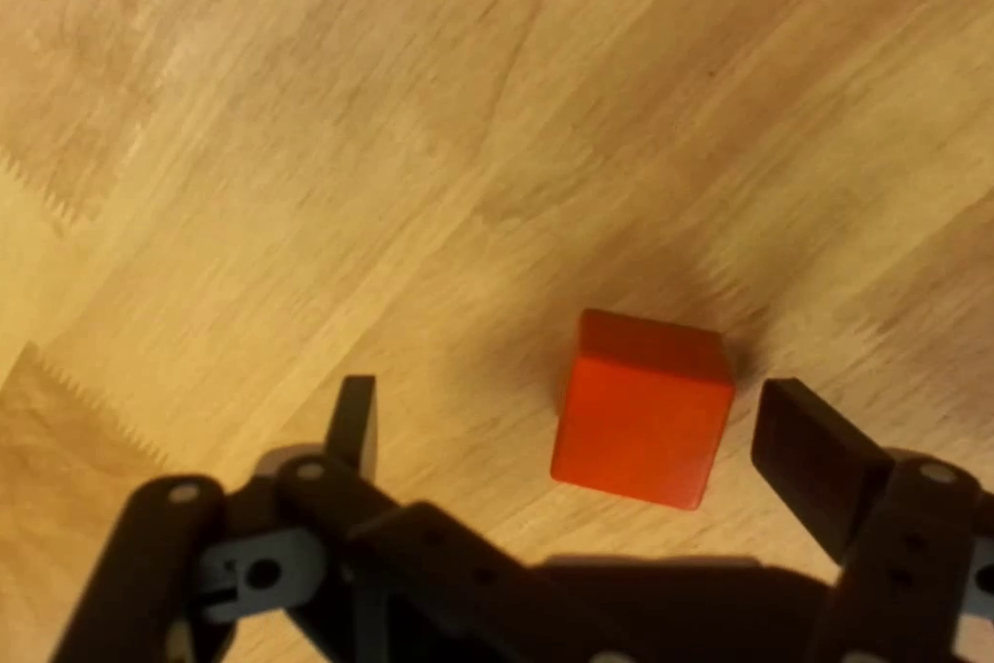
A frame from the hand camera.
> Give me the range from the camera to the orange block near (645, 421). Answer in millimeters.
Approximately 151 mm.
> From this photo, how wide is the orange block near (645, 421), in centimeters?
Approximately 3.3 cm.
